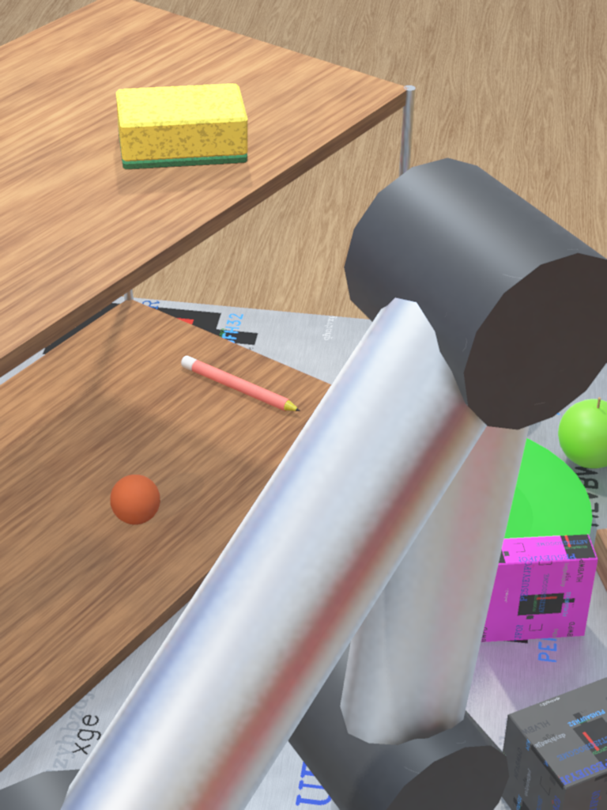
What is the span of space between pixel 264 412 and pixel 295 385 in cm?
4.9

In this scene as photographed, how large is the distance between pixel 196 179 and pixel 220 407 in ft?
1.116

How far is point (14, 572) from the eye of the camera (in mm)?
1215

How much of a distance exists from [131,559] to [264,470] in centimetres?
15.1

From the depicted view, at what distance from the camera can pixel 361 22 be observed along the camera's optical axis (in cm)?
358.0

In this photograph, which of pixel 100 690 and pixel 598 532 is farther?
pixel 598 532

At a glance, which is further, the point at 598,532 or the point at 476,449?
the point at 598,532

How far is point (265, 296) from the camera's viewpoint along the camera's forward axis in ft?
8.752

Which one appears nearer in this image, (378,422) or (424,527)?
(378,422)

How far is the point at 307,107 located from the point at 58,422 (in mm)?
371

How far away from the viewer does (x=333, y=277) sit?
271.9 centimetres

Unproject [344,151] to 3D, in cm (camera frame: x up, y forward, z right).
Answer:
(49.4, 308.6, 7.9)

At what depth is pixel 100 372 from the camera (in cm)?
142.7

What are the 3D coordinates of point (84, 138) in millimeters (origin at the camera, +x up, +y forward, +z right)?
(190, 1130, -156)

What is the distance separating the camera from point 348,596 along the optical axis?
668mm

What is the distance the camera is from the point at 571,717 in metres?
1.023

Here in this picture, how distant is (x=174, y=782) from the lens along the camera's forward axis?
2.118 feet
